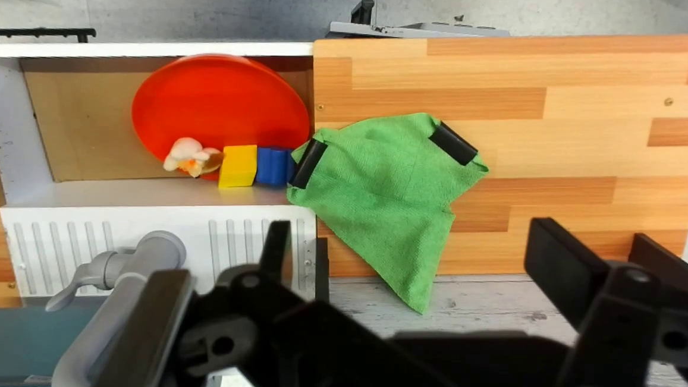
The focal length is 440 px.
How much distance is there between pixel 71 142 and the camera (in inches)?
20.47

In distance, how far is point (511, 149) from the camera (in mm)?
474

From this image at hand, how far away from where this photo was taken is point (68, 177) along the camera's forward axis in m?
0.54

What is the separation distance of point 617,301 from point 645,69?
461 millimetres

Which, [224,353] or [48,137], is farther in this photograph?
[48,137]

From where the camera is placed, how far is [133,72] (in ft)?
1.62

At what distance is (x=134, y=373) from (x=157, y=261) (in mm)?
382

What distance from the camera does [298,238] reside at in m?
0.49

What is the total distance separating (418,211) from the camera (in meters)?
0.46

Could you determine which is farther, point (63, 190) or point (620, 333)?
point (63, 190)

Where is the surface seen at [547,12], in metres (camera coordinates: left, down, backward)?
(-0.470, -0.419, -1.011)

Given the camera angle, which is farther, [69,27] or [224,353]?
[69,27]

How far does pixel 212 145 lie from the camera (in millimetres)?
520

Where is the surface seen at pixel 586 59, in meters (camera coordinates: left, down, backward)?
(-0.248, -0.137, -0.449)

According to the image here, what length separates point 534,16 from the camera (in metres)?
1.01

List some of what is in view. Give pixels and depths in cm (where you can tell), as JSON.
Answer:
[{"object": "green towel", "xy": [391, 194], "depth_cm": 45.7}, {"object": "sink", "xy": [135, 49], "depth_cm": 47.4}, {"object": "wall panel", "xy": [485, 301]}, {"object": "counter", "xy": [581, 153], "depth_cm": 48.1}]

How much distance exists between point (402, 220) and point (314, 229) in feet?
0.32

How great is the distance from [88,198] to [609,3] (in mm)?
1131
